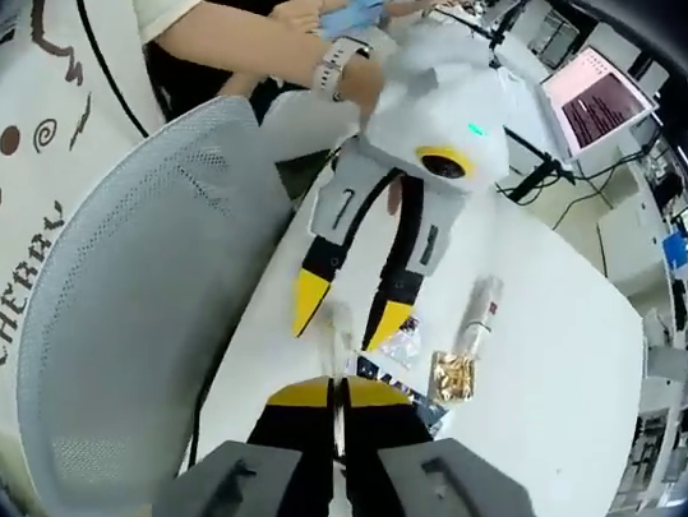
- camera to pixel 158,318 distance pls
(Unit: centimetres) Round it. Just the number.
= 23
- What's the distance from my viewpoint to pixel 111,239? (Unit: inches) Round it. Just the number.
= 6
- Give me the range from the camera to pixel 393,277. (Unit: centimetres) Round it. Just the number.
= 18
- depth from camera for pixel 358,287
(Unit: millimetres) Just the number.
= 314
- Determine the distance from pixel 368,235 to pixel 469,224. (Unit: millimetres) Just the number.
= 177
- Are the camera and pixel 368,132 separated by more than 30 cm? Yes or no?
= No.
